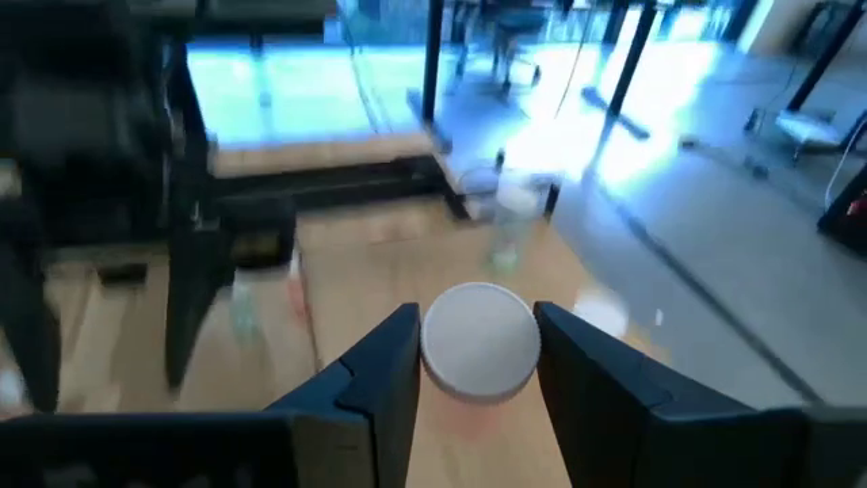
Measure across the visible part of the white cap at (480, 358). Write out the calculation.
True span ≈ 2.7 cm
Opposite edges: (480, 282), (480, 403)
Apparent span = 403 − 282 = 121 px
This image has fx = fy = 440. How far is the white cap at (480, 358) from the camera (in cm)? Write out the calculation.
Distance from the camera = focal length × true span / apparent span = 440 × 2.7 / 121 = 9.8 cm
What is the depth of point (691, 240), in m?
2.021
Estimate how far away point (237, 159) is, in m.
0.643
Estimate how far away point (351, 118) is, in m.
2.617
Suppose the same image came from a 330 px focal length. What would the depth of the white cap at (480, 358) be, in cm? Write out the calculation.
Distance from the camera = focal length × true span / apparent span = 330 × 2.7 / 121 = 7.4 cm
